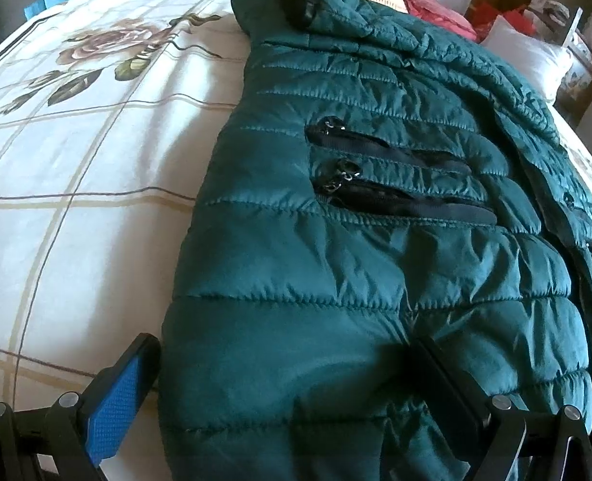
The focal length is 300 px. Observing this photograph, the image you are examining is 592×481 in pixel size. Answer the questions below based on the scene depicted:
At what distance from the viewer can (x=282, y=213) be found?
0.391 ft

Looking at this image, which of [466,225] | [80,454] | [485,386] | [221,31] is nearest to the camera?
[80,454]

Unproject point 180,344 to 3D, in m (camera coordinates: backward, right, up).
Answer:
(-0.085, -0.036, -0.033)

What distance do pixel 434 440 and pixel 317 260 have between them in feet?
0.264

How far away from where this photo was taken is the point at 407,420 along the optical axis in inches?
3.25

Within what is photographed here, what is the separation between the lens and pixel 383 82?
0.208 m

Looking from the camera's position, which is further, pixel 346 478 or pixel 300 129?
pixel 300 129

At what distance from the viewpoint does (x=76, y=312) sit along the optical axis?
0.345 feet

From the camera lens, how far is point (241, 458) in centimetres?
6.7

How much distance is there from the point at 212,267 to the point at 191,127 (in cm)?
12.3

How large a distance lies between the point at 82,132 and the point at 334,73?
0.639 ft

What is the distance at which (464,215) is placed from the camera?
5.45 inches

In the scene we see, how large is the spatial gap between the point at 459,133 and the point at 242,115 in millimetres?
154

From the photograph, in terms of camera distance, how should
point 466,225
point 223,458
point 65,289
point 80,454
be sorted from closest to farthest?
point 80,454, point 223,458, point 65,289, point 466,225

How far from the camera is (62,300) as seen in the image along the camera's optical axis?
0.348ft

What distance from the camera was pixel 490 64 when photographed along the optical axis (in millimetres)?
238

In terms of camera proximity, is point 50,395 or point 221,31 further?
point 221,31

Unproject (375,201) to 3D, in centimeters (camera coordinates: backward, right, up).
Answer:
(-13.5, 3.7, 1.8)

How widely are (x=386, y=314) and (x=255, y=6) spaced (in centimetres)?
33.9

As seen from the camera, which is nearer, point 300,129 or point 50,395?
point 50,395

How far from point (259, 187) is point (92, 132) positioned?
148 mm

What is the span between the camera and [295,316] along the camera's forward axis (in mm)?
96

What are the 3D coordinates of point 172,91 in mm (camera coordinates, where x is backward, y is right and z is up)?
(-199, -96, 120)
